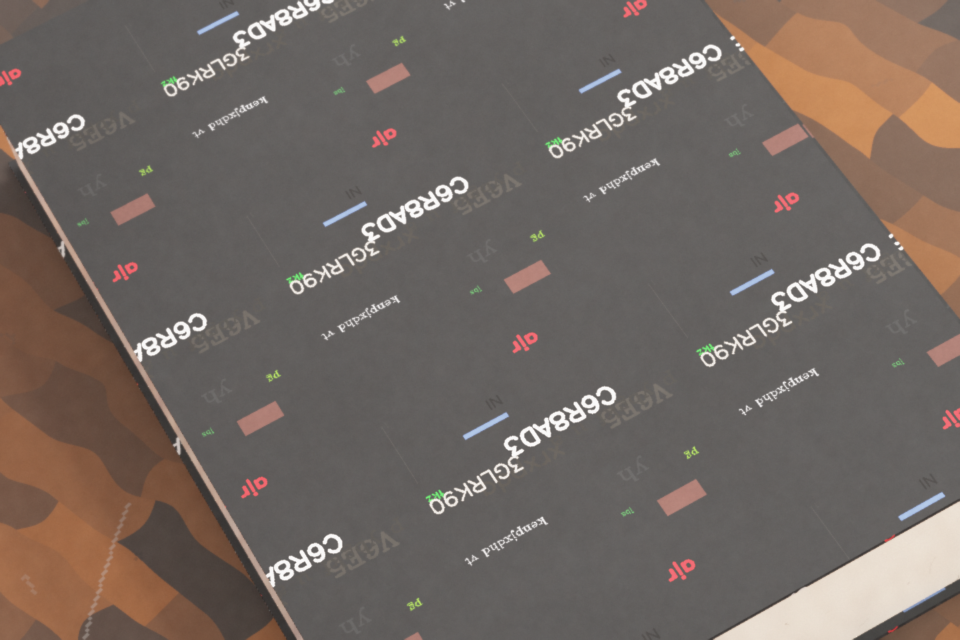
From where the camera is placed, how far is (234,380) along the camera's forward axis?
52.3 centimetres

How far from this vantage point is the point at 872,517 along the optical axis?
19.39 inches

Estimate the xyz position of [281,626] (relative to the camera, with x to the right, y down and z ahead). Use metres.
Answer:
(-0.035, 0.054, 0.532)

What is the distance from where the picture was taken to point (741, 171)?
21.00 inches

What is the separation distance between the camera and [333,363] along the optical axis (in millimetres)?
522

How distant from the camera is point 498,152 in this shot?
54.3 cm

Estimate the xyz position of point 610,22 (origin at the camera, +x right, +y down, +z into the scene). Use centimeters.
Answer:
(2.4, -5.4, 55.5)

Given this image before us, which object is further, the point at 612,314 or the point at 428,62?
the point at 428,62

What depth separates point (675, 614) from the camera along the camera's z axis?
1.599 feet

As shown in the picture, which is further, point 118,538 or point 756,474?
point 118,538

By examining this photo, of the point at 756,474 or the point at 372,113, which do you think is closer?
the point at 756,474

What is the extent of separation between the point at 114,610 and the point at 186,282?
0.060 metres

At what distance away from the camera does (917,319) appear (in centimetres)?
51.2

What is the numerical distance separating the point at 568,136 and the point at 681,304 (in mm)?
42

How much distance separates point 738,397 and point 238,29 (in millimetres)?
125

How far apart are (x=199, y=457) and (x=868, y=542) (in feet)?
0.373

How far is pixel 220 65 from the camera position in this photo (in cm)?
56.2

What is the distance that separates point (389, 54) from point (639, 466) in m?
0.101

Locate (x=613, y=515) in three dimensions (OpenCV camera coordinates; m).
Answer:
(0.022, 0.032, 0.499)

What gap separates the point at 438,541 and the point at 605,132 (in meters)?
0.086

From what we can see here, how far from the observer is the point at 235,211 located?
0.543m
